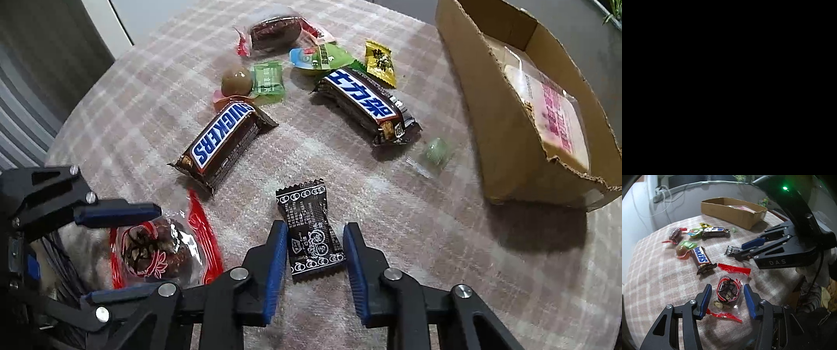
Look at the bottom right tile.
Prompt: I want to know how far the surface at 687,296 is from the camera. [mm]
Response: 119 mm

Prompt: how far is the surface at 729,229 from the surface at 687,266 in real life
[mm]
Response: 170 mm

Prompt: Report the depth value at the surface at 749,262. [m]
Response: 0.17 m

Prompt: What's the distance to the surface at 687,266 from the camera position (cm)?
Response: 15 cm

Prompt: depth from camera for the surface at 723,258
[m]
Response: 0.17 m

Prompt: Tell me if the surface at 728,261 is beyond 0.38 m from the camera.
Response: no

